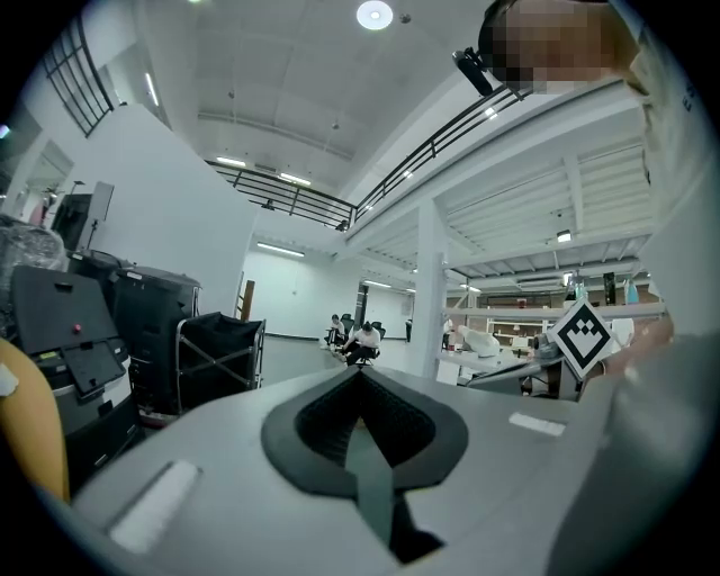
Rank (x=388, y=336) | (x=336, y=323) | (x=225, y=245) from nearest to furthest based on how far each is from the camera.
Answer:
(x=225, y=245), (x=336, y=323), (x=388, y=336)

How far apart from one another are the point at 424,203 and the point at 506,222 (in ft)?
5.035

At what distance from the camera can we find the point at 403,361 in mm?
4122

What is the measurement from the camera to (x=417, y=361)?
1.479 m

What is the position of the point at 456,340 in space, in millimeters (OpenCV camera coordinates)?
(898, 518, 1433)

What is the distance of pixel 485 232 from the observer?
249.5 cm

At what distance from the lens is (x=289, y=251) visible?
3.981 meters

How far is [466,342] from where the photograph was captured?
4.750 ft

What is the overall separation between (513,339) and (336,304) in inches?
231.78

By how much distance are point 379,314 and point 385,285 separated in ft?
3.238

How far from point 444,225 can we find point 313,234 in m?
2.814

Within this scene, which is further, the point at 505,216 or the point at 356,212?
the point at 356,212

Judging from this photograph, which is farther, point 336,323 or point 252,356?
point 336,323

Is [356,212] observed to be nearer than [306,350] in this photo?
No

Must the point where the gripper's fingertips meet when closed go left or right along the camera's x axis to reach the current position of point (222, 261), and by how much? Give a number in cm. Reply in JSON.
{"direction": "left", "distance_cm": 145.1}

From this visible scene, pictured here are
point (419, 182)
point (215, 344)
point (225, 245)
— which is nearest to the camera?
point (215, 344)

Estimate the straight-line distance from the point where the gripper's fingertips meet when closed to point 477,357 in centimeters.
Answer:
159.0

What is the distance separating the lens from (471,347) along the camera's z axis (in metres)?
1.366

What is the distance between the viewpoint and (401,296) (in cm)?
592.4

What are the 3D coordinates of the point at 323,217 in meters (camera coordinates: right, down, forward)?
(-0.885, -1.624, 3.866)

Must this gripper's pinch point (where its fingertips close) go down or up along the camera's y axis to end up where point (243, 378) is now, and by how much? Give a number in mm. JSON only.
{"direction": "down", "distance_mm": 525}

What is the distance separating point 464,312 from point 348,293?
4.016 m

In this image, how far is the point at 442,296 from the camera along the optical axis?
1569 millimetres

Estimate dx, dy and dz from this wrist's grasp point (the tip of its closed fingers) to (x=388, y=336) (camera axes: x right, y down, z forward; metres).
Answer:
(0.949, 1.701, 5.465)

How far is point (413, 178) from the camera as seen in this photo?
192.4 cm

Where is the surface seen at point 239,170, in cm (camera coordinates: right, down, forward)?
(-263.7, -250.4, 281.1)

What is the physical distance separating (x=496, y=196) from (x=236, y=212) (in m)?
3.125
